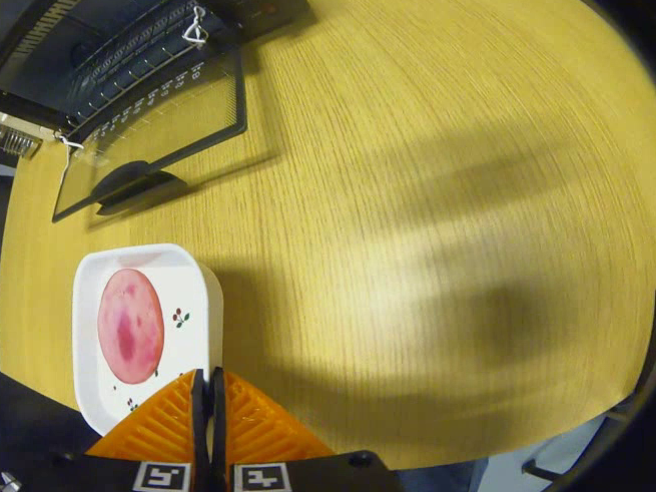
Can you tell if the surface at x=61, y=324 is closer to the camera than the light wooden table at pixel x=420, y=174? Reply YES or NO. NO
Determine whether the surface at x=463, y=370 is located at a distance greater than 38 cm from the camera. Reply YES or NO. NO
